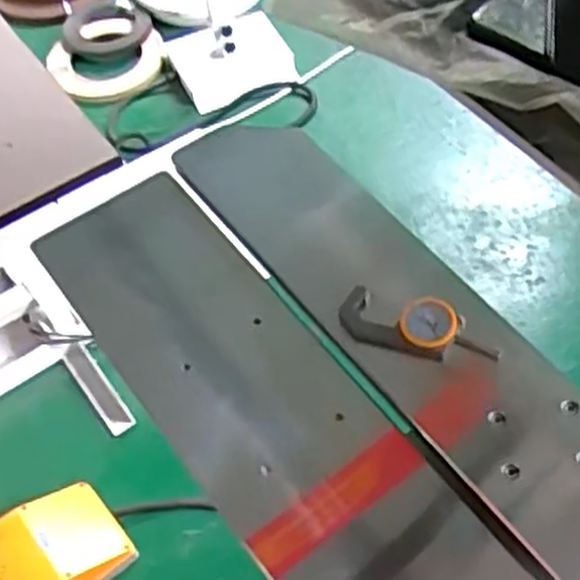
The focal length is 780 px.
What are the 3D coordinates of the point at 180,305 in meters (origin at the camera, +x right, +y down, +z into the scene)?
(-0.084, 0.013, 0.637)

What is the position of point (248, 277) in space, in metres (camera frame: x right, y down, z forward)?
(-0.031, -0.009, 0.640)

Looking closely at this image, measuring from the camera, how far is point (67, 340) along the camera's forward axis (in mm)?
1640

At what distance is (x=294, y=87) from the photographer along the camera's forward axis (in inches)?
81.13

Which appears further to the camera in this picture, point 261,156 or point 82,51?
point 82,51

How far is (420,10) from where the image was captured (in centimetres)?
55.6

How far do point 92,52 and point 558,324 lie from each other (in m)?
1.284

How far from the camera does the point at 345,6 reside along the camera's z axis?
1.901 ft

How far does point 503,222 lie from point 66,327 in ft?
3.232

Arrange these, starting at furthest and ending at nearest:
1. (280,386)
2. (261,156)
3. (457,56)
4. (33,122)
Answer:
(33,122) > (261,156) > (280,386) > (457,56)

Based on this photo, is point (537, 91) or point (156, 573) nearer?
point (537, 91)

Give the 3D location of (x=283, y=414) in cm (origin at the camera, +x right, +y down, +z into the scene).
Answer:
(-0.3, 9.4, 59.0)

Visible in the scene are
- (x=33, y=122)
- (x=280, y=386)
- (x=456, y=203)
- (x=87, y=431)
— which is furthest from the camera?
(x=456, y=203)

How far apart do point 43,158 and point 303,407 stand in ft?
1.724

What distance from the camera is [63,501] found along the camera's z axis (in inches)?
56.83

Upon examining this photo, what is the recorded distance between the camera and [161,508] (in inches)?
58.02

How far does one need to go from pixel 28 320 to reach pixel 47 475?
311 mm

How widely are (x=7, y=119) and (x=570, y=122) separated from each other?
0.713 meters

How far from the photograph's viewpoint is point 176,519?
145.9cm

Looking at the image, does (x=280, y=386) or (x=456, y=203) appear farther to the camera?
(x=456, y=203)

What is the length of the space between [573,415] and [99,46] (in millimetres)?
1750

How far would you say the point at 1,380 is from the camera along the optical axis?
65.23 inches

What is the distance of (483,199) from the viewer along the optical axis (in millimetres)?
1831
